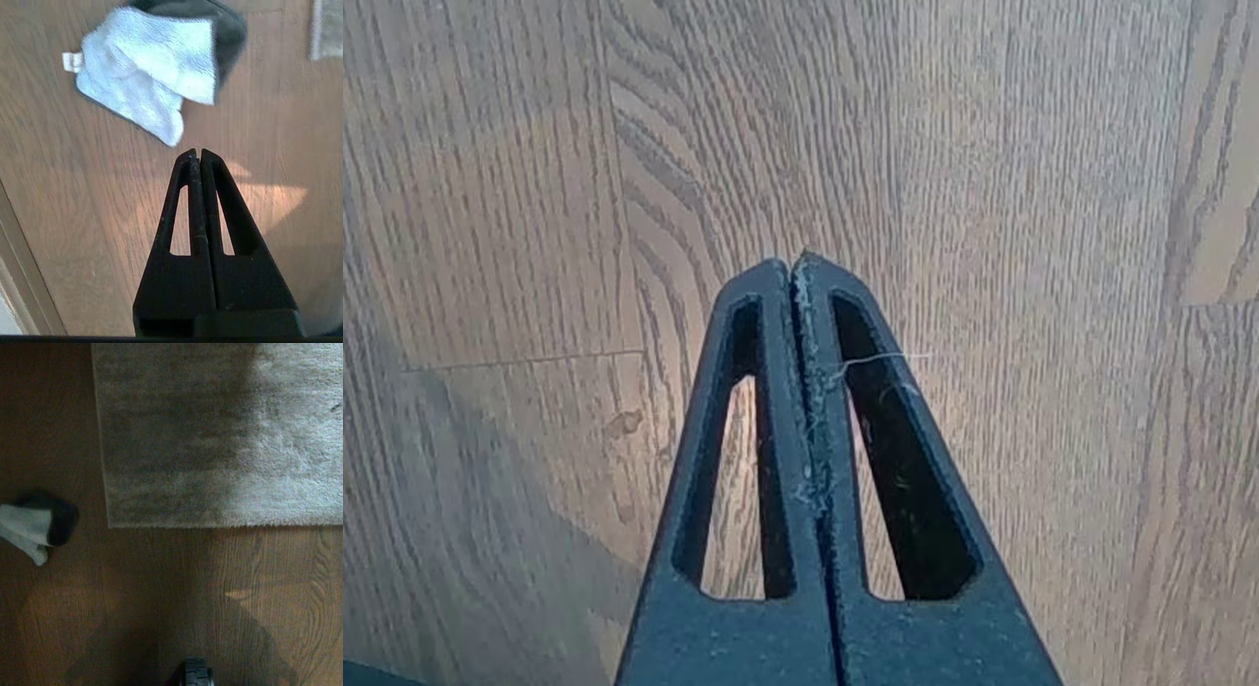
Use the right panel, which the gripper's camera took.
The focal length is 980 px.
Less than 30 cm between the lens and the point at (x=522, y=389)?
Nope.

Is the point at (x=1180, y=272) less than 100 cm away from where the picture was taken?
Yep.

Estimate depth: the point at (x=788, y=188). Reply in plain English.
Looking through the camera, the point at (x=788, y=188) is about 44.1 cm away.

